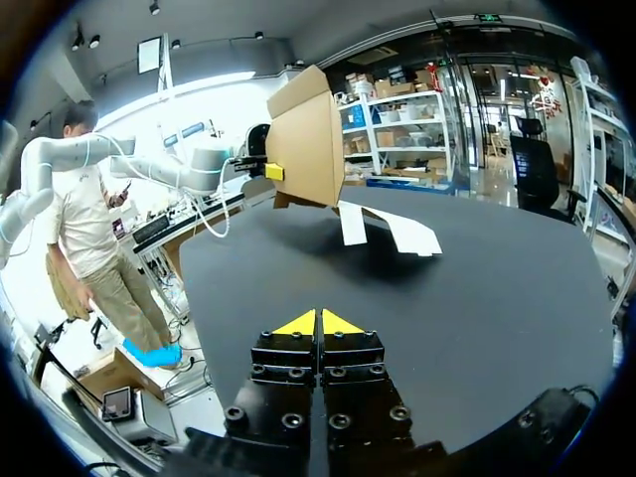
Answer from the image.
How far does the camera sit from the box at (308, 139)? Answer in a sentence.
The camera sees the box at (308, 139) at a depth of 0.259 meters.
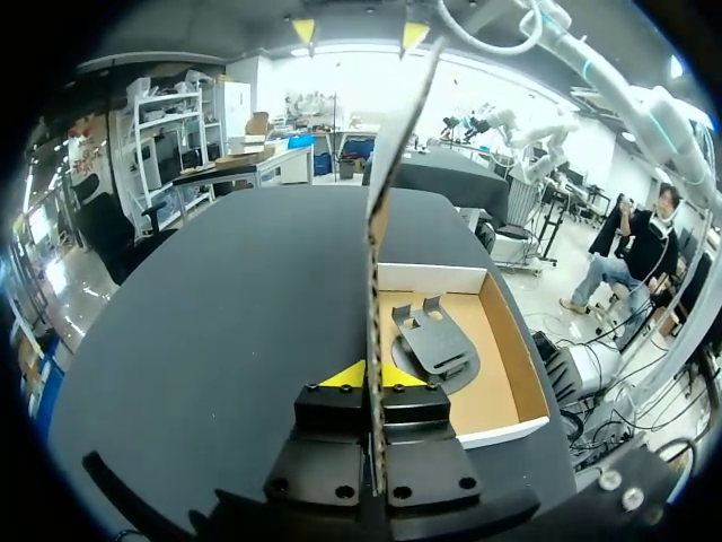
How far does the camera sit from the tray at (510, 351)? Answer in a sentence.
The camera sees the tray at (510, 351) at a depth of 0.198 meters.
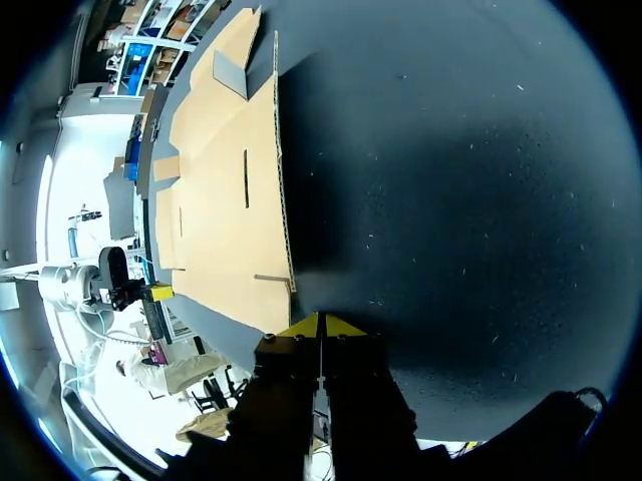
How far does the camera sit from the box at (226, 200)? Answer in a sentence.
The camera sees the box at (226, 200) at a depth of 0.160 meters.
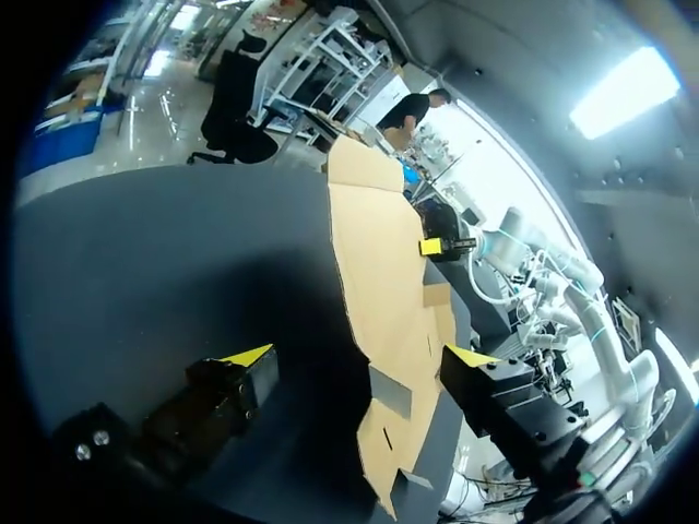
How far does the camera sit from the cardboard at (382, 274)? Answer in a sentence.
The camera sees the cardboard at (382, 274) at a depth of 0.228 meters.
